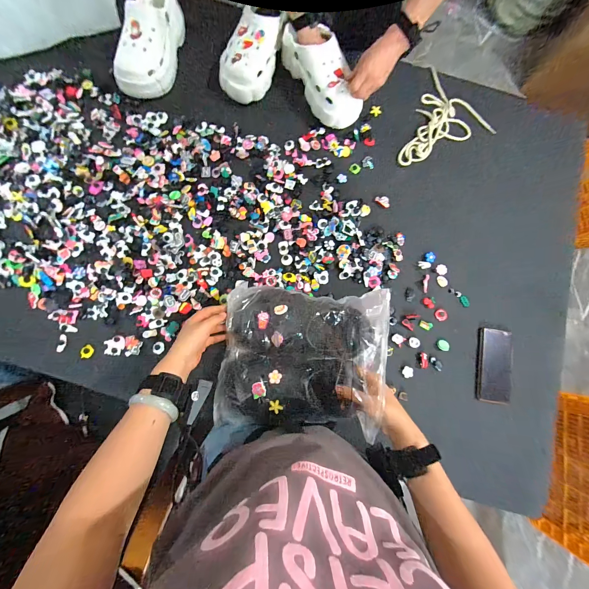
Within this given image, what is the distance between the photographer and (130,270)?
56.8 cm

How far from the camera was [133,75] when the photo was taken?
0.585 metres

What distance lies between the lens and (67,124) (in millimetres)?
604

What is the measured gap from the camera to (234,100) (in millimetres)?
634

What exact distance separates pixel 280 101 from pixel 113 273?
1.851ft

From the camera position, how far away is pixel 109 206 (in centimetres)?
58.9

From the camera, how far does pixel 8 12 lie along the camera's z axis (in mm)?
537

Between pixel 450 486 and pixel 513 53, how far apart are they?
2444 millimetres

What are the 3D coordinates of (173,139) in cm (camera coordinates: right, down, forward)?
(-28.1, -36.0, 62.2)

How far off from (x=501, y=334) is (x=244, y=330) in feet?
1.872

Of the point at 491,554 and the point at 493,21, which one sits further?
the point at 493,21

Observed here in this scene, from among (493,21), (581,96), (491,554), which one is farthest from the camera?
(493,21)

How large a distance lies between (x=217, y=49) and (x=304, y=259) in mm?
577

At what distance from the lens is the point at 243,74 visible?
0.601m

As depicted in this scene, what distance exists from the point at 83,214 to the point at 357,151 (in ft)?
2.106

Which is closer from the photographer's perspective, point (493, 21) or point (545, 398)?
point (545, 398)

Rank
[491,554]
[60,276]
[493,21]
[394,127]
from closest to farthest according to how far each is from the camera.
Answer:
[491,554] → [60,276] → [394,127] → [493,21]

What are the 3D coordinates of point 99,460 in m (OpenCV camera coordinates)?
(-0.227, 0.194, 0.312)

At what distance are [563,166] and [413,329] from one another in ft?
1.769

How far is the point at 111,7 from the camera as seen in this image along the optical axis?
61.7 cm

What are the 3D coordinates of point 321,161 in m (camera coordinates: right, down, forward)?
(0.065, -0.323, 0.648)

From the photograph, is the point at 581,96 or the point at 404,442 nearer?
the point at 404,442

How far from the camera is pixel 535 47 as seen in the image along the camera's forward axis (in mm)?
1568
